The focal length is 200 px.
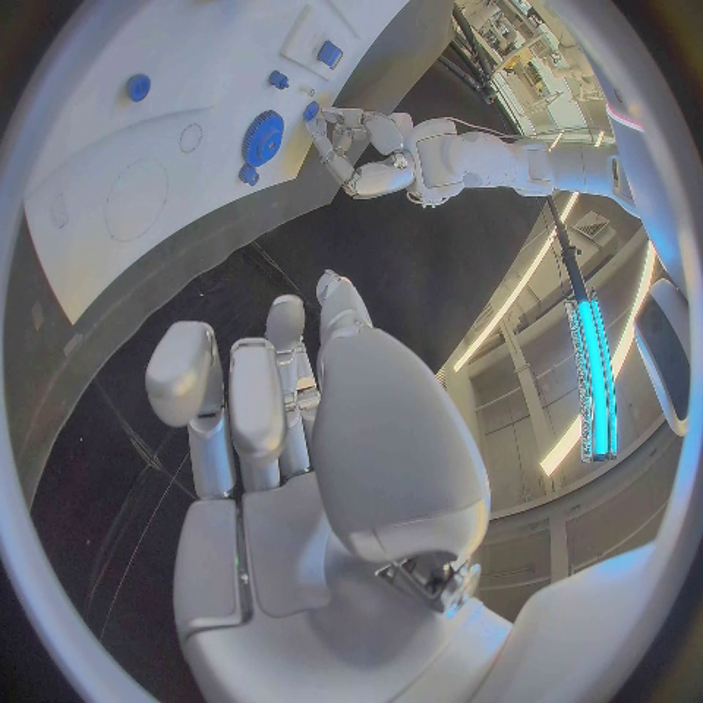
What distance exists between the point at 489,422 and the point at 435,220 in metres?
2.606

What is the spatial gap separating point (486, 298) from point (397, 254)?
726mm

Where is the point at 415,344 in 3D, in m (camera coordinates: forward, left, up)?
(1.401, -0.520, 0.037)

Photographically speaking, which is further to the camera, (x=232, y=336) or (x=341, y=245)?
(x=341, y=245)

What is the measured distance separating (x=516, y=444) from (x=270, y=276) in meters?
3.206

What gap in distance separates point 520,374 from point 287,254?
275.7 cm

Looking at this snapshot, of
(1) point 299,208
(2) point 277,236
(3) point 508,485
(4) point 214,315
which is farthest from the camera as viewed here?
(3) point 508,485

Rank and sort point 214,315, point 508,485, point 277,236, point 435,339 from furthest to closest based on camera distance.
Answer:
point 508,485
point 435,339
point 277,236
point 214,315

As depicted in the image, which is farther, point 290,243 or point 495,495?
point 495,495

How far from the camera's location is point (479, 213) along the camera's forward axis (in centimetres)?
92.4

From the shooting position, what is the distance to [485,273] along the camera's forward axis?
1.108 m

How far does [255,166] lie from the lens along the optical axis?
0.191 m

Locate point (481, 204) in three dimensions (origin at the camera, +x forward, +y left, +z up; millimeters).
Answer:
(896, -820, 707)

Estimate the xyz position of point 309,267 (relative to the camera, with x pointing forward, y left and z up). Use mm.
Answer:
(1116, 203, 395)

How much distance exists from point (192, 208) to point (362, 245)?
100.6cm

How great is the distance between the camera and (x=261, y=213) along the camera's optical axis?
13.03 inches

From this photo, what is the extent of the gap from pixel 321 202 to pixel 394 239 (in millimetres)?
563

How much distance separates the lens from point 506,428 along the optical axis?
2.183 meters

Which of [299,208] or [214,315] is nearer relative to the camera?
[299,208]

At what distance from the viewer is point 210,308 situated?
703 millimetres

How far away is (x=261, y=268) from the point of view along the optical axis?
36.69 inches

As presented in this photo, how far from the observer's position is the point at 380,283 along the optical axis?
118.0cm

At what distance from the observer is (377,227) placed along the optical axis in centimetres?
100.9
